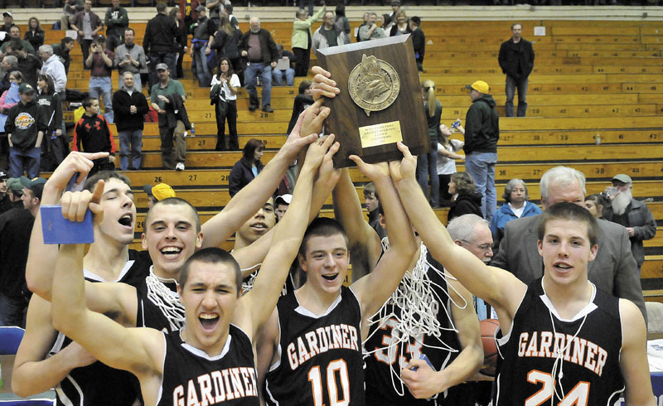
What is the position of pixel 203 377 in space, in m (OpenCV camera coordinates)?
(-0.47, 0.63, 2.67)

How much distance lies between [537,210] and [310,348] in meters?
5.49

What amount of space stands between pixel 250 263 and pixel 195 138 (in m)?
9.10

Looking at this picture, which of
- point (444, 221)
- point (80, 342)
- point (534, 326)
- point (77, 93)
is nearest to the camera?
point (80, 342)

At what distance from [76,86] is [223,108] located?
16.7 feet

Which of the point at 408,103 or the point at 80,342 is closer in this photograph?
the point at 80,342

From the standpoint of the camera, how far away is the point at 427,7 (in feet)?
64.6

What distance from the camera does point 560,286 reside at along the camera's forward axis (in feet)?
9.86

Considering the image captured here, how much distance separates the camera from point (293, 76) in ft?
46.9

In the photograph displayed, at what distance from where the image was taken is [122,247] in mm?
3189

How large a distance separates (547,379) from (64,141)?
9.67 meters

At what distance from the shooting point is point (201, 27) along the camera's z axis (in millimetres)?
13727

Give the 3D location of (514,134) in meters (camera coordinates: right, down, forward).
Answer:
(3.29, -1.23, 13.23)

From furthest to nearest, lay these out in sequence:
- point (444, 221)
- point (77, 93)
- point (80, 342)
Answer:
1. point (77, 93)
2. point (444, 221)
3. point (80, 342)

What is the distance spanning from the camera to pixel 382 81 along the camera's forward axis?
3.17 m

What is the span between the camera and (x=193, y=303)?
8.77 ft

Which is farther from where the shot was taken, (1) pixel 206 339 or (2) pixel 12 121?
(2) pixel 12 121

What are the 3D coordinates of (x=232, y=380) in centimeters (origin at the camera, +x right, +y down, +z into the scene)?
(-36, 65, 270)

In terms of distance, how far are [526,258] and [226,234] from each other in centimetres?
161

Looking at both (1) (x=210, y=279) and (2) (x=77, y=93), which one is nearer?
(1) (x=210, y=279)

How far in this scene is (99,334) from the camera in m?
2.51

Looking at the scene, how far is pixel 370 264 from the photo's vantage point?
11.9 feet

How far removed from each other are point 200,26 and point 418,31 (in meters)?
4.03
